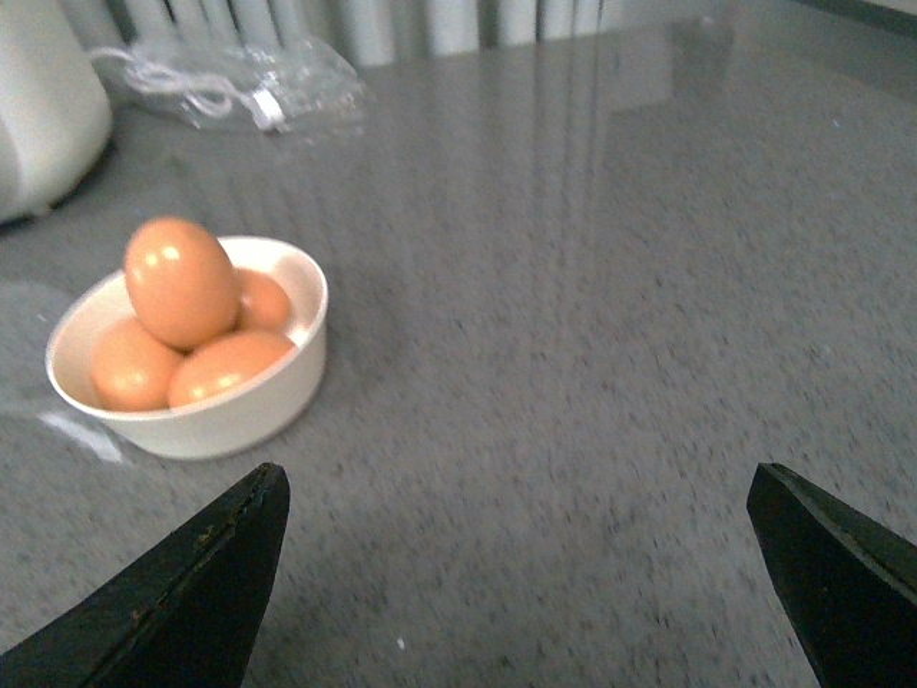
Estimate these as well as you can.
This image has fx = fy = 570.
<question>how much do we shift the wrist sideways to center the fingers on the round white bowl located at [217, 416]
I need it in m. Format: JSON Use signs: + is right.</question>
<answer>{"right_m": -0.100}</answer>
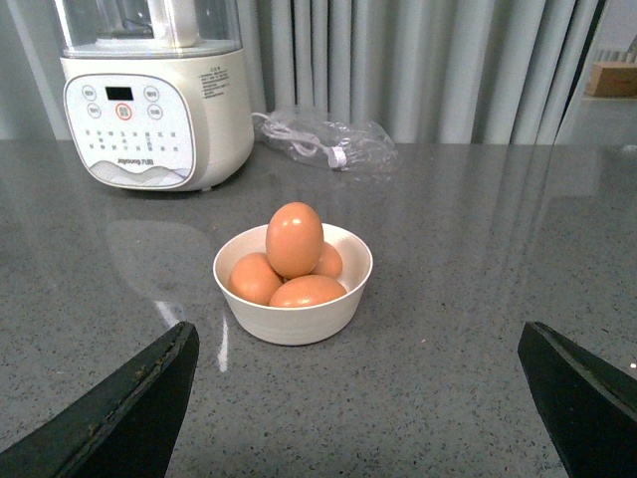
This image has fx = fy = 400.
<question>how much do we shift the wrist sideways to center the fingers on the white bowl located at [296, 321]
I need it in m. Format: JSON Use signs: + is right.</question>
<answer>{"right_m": -0.023}</answer>
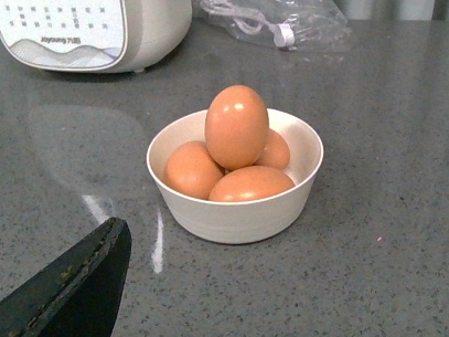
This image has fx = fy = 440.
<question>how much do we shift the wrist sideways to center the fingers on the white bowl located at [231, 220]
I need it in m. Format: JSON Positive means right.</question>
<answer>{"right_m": -0.028}</answer>
